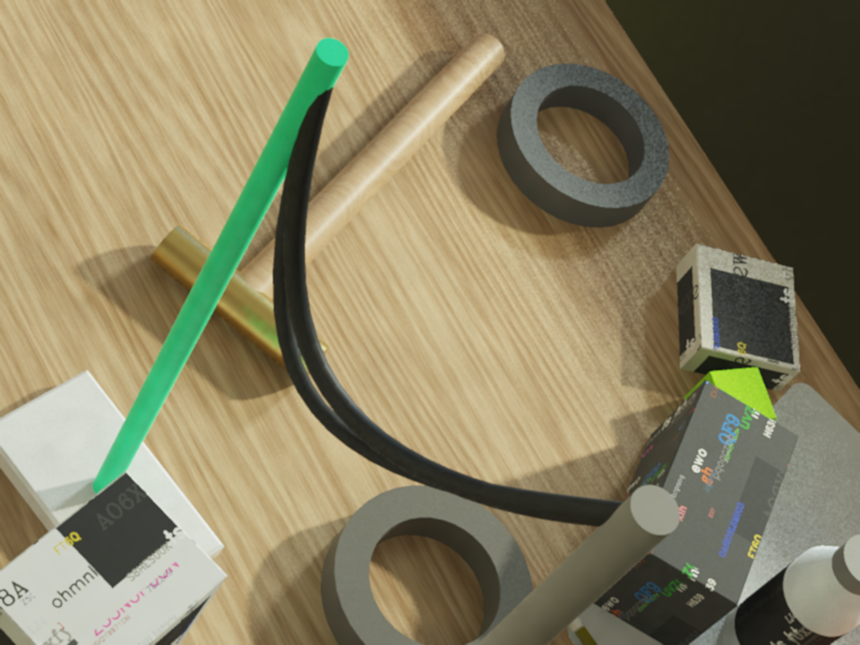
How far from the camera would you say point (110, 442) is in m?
1.068

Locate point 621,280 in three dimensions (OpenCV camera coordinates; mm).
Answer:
(121, -26, 1270)

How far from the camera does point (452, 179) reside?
126.2cm

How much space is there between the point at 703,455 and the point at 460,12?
0.372 meters

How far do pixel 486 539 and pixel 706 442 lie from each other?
0.451 feet

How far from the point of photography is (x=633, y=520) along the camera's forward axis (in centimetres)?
72.8

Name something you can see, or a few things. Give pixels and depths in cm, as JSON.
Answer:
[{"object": "box", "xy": [718, 514], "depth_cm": 111.4}]

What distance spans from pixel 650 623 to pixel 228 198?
34.9 cm

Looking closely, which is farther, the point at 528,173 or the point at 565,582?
the point at 528,173

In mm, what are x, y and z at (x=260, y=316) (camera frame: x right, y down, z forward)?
(-95, -3, 1130)

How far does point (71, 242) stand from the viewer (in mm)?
1139

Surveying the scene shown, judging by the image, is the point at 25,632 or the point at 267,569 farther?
the point at 267,569

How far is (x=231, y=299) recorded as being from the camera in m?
1.130

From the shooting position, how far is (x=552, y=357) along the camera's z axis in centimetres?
122.0

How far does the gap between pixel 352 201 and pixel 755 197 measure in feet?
2.461

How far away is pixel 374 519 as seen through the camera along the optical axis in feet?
3.583

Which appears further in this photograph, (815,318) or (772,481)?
(815,318)

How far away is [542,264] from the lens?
1.254 m
